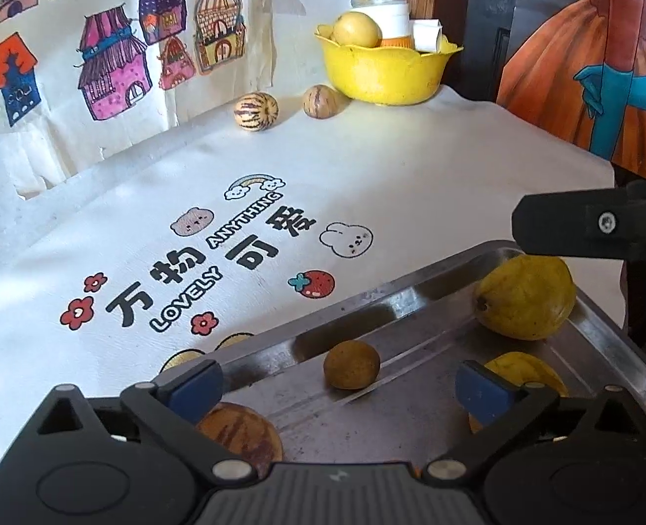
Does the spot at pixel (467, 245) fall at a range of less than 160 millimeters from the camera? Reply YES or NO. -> NO
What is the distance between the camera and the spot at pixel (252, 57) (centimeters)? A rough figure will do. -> Around 42 centimeters.
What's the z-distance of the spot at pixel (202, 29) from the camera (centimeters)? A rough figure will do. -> 34 centimeters, roughly.
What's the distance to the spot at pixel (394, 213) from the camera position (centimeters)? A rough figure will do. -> It's 31 centimeters away.
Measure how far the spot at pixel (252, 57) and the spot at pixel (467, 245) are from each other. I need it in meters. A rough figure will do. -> Estimated: 0.36 meters.
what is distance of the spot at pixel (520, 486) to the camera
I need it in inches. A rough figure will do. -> I'd estimate 2 inches.
